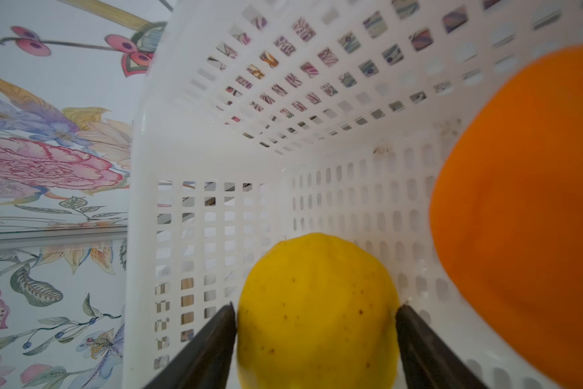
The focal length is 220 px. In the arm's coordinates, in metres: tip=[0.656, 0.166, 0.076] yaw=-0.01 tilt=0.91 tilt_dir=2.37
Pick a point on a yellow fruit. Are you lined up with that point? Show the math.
Yellow fruit: pixel (316, 313)
Spot straight below the gripper: (315, 321)
Offset right in the image ≈ 0.013 m
Offset up in the image ≈ 0.009 m
Image right, in the arm's axes = (cos(yaw), sin(yaw)) = (cos(-0.01), sin(-0.01)) = (1.000, -0.010)
Image up, in the arm's axes = (-sin(yaw), cos(yaw)) = (0.010, 1.000)
Move = offset right * image right + offset up * image up = 0.013 * (1.000, -0.010) + 0.009 * (0.010, 1.000) = (0.013, 0.009) m
New position = tip + move = (0.656, 0.166) + (0.013, 0.009) = (0.669, 0.175) m
Distance to move = sqrt(0.013^2 + 0.009^2) = 0.016 m
Lined up (within 0.02 m)? 0.016 < 0.02, so yes
